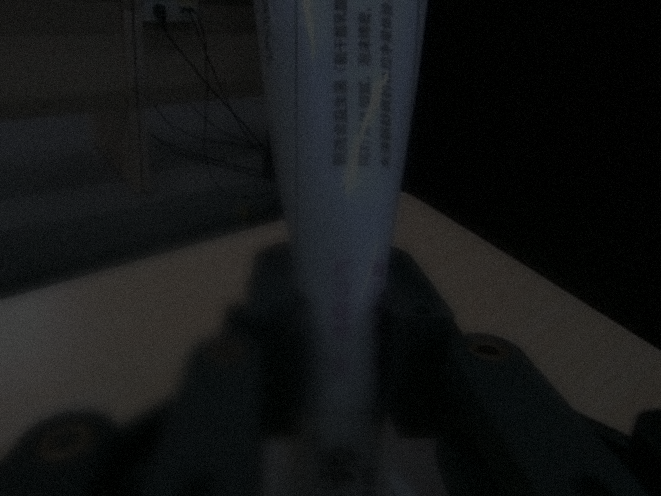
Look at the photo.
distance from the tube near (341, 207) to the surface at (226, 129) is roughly 87.8 inches
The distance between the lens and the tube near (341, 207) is 3.2 inches.
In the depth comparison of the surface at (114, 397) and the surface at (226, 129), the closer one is the surface at (114, 397).
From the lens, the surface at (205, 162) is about 76.3 inches away.
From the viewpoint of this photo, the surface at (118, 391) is 10.7 inches away.
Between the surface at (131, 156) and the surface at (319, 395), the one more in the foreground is the surface at (319, 395).
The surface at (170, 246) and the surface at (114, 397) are 48.8 inches apart.
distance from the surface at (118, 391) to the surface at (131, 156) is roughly 58.5 inches
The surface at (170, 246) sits 56.6 inches from the camera.
